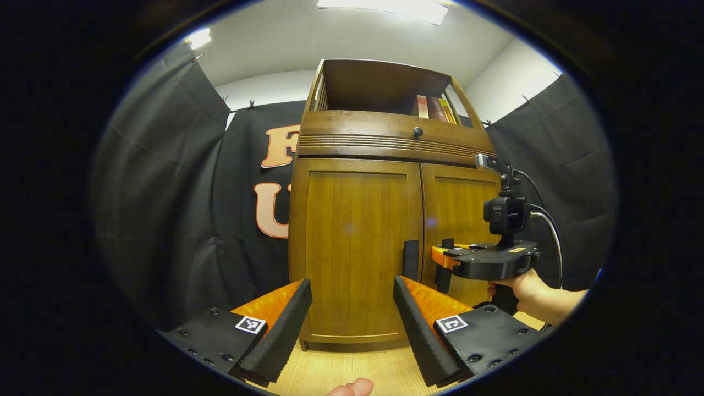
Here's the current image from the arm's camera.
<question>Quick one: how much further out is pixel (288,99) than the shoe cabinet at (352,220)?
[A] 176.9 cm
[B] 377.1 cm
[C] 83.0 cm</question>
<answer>[C]</answer>
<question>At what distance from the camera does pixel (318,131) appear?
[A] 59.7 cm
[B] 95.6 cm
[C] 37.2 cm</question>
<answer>[C]</answer>
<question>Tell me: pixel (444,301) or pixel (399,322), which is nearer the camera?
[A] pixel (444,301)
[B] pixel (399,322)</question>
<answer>[A]</answer>
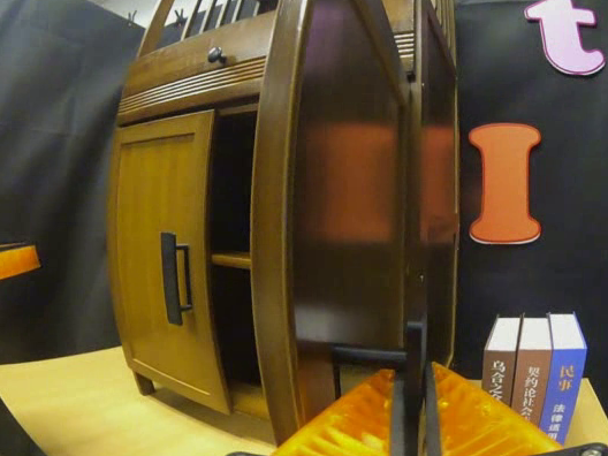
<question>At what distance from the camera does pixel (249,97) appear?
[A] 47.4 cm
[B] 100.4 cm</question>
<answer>[A]</answer>
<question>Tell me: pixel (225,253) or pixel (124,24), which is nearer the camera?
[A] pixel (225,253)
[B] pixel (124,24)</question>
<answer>[A]</answer>
